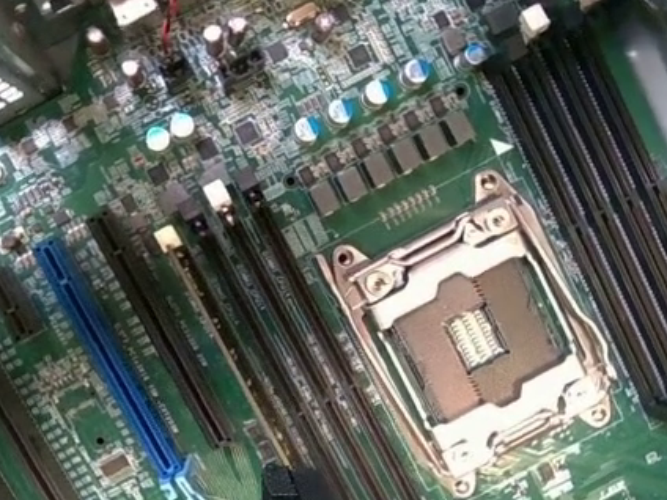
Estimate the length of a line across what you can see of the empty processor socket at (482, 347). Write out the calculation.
Physical span ≈ 8.3 cm
Edge pixels: (424, 236), (531, 441)
Span in pixels = √((531 - 424)² + (441 - 236)²) = 231 px
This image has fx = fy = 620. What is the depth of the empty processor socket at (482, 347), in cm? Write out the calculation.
Depth = focal length × physical span / span in pixels = 620 × 8.3 / 231 = 22.3 cm
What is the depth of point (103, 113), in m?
0.21
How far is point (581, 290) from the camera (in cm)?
22.1
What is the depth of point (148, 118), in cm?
21.2
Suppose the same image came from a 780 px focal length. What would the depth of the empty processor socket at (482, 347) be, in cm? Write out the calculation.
Depth = focal length × physical span / span in pixels = 780 × 8.3 / 231 = 28.0 cm
